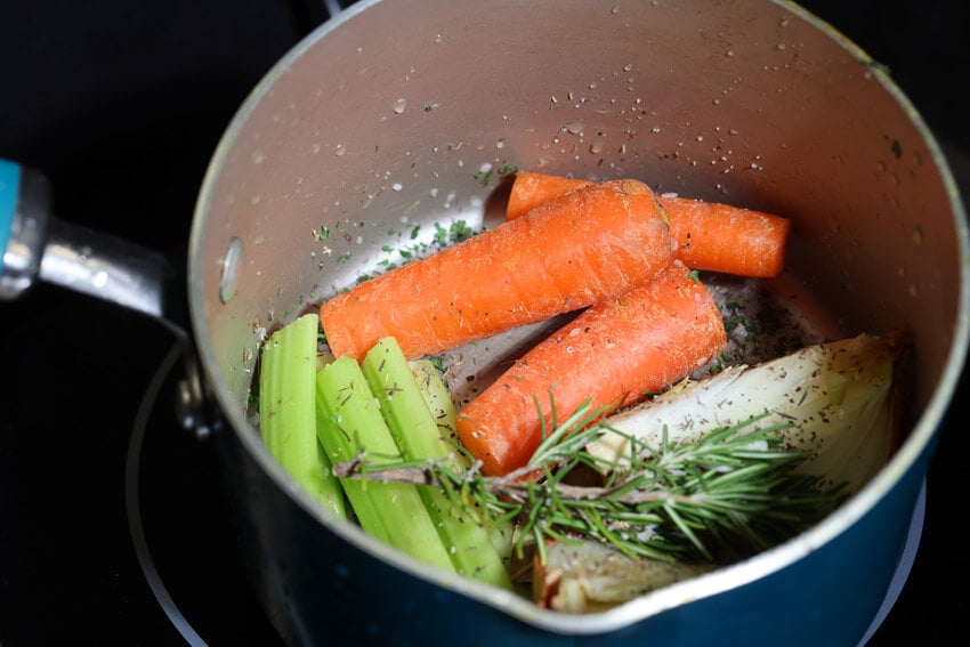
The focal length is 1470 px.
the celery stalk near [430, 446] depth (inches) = 11.7
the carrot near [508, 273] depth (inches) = 12.7
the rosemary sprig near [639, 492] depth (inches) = 10.5
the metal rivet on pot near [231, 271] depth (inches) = 11.3
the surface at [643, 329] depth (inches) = 12.5
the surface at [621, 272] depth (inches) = 12.6
